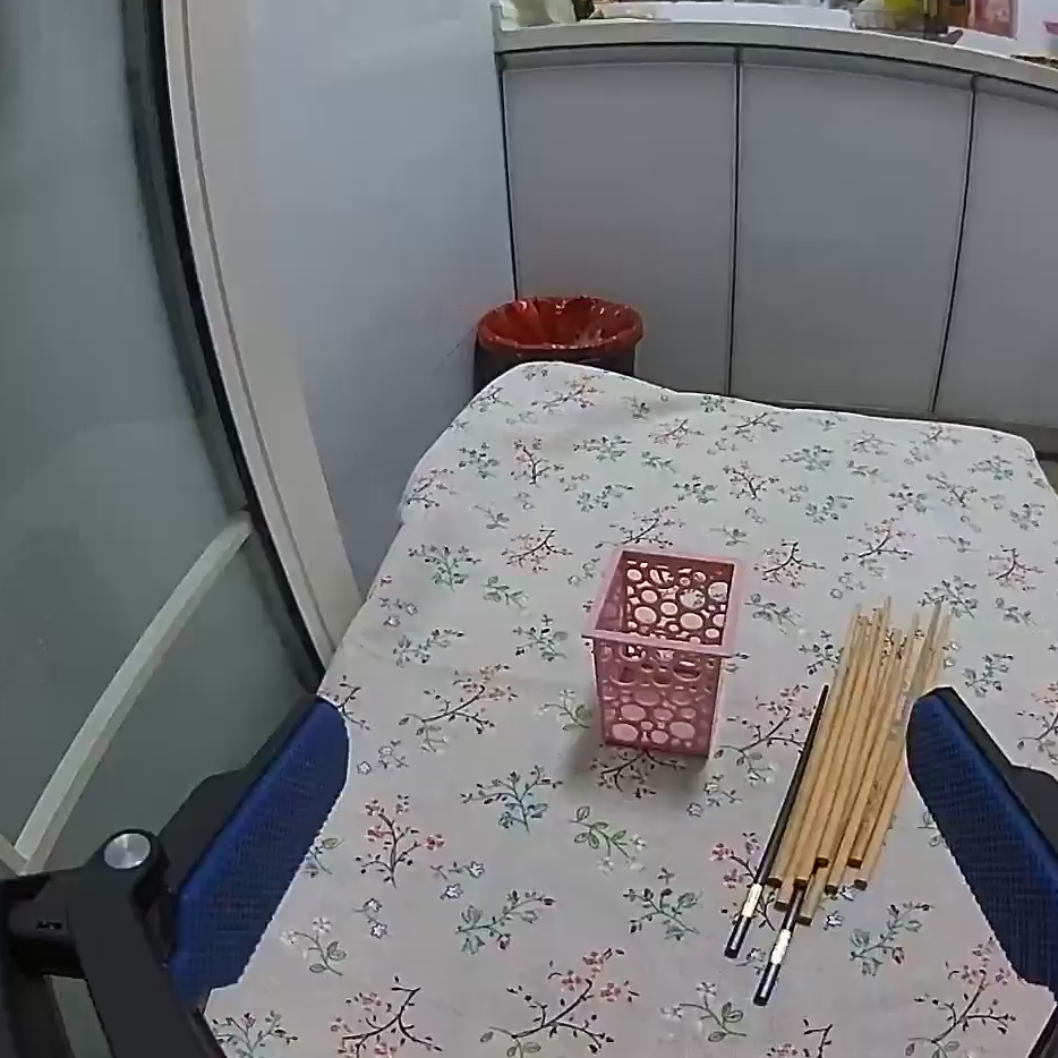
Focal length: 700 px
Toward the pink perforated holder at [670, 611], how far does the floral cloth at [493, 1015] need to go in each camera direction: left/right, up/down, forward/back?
3.5 inches right, 7.0 inches up, 6.3 inches forward
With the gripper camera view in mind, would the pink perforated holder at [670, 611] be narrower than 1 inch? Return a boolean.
False
